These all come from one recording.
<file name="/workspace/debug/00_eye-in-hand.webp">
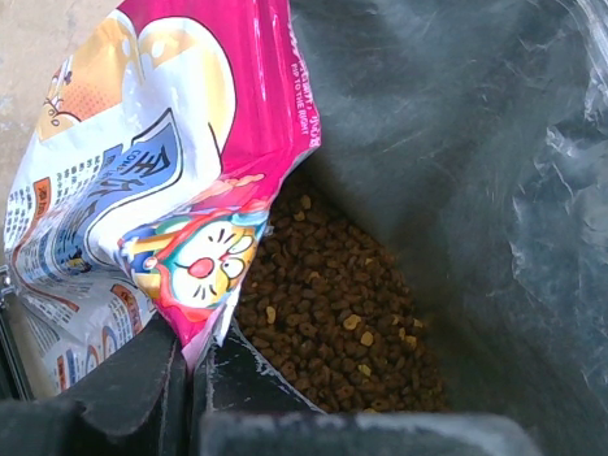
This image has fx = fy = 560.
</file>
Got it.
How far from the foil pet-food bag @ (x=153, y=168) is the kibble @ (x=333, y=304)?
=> That's roughly 21 cm.
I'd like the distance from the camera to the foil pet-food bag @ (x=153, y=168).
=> It's roughly 15 cm from the lens.
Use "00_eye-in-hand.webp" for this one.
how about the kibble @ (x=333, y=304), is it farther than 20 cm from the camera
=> Yes
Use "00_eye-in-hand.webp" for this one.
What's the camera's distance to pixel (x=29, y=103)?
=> Roughly 41 cm.
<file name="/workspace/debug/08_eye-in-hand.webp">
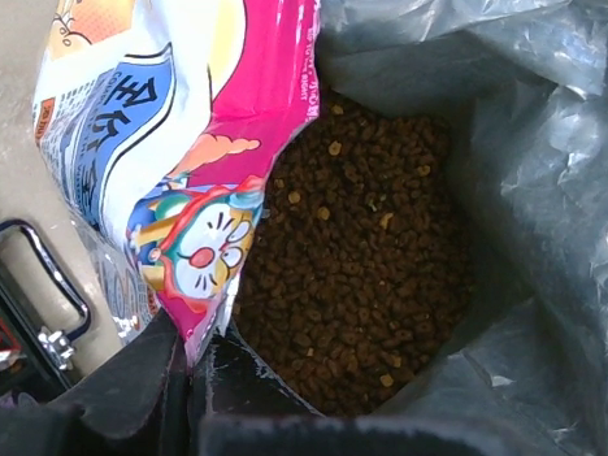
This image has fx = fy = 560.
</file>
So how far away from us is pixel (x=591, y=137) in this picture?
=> 21 cm, roughly.
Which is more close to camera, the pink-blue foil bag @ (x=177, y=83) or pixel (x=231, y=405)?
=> It's pixel (x=231, y=405).
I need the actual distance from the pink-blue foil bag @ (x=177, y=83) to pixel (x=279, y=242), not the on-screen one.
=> I get 20 cm.
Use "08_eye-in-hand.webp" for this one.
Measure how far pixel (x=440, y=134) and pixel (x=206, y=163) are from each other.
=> Roughly 23 cm.
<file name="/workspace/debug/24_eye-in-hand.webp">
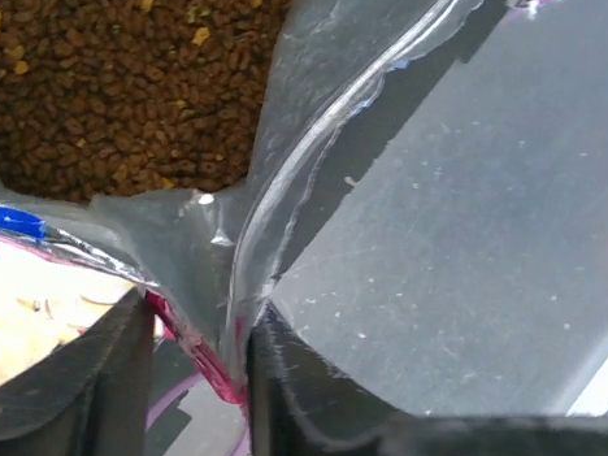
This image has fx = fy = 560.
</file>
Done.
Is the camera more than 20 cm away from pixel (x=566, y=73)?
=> Yes
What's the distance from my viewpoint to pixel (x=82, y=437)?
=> Depth: 8 cm.
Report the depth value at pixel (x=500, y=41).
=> Depth: 51 cm.
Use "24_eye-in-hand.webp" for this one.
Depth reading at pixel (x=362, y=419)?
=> Somewhere near 7 cm.
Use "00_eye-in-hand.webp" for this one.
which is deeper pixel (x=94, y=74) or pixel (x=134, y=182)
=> Pixel (x=94, y=74), by depth.
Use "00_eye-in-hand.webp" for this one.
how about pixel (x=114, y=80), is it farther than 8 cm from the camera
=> Yes
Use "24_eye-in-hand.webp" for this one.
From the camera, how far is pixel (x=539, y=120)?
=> I'd say 56 cm.
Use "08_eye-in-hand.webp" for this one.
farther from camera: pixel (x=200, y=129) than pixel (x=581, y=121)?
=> No
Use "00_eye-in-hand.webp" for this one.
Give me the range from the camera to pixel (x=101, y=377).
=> I'd say 8 cm.
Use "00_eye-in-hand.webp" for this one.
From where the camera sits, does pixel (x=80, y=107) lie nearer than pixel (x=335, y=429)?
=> No
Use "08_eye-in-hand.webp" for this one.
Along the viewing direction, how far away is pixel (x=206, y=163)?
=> Roughly 12 cm.
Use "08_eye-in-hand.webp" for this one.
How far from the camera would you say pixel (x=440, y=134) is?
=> 33 cm from the camera.
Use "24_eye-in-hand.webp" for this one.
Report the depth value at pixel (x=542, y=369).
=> About 64 cm from the camera.
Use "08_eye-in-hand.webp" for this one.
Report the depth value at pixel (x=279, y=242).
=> The depth is 33 cm.
